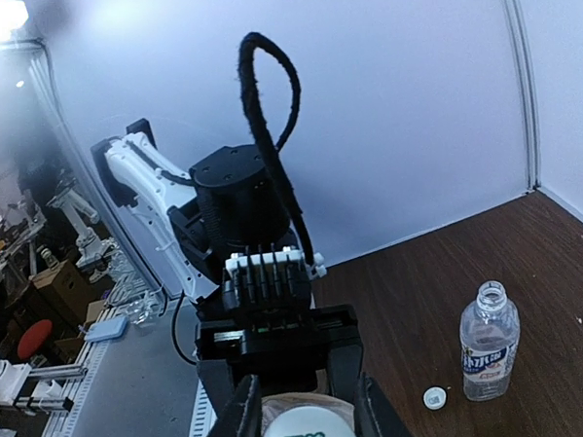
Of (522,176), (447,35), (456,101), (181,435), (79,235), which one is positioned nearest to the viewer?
(181,435)

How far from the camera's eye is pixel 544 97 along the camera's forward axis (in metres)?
0.544

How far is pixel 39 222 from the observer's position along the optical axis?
277.6cm

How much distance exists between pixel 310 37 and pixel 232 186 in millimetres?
469

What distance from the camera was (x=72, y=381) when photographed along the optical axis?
660 millimetres

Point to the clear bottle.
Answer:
(490, 342)

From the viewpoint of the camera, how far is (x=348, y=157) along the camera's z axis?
0.662 metres

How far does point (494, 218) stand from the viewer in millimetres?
631

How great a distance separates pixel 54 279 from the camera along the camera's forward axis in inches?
87.87

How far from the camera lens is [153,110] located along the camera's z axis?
59.6cm

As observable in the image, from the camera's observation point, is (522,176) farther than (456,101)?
Yes

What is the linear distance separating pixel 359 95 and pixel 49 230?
346.6 centimetres

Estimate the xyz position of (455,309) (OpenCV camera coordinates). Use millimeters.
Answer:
(272, 153, 491)

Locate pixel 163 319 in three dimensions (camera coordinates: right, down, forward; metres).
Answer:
(-0.326, 0.255, 0.768)

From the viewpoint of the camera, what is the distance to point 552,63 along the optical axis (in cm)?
47.3

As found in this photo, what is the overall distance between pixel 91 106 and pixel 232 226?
573mm

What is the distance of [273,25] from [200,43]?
138 millimetres
